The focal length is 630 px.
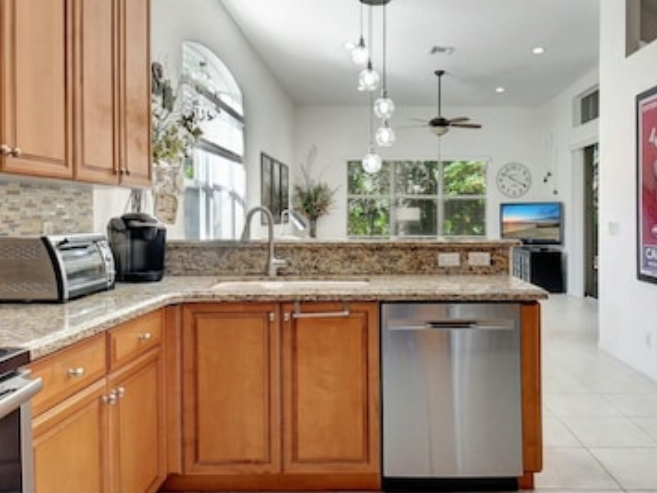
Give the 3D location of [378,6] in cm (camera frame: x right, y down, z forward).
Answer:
(46, -213, 563)

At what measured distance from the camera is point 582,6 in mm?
5470

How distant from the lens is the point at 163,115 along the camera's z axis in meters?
3.85

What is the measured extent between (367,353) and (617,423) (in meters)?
1.81

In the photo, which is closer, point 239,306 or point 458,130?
point 239,306

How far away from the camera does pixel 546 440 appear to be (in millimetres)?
3299

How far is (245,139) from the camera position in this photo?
22.6 ft

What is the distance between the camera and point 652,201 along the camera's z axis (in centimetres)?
424

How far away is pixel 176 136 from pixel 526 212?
7.38 meters

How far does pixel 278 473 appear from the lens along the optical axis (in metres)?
2.77

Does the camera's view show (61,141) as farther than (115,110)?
No

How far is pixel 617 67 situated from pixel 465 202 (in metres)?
5.52

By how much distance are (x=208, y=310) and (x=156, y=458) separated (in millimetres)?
636

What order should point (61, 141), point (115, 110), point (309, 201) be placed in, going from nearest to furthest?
point (61, 141)
point (115, 110)
point (309, 201)

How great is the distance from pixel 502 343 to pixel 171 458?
1.50 m

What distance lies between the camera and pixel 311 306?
272 cm

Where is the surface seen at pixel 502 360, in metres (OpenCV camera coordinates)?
(0.75, 0.49, 2.61)

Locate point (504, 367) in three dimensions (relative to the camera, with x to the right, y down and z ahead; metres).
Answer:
(0.75, 0.52, 2.61)

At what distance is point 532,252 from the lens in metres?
9.55

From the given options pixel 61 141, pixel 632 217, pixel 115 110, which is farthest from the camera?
pixel 632 217

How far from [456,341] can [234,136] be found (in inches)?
173

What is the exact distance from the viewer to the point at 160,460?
2736 millimetres

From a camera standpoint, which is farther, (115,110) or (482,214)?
(482,214)
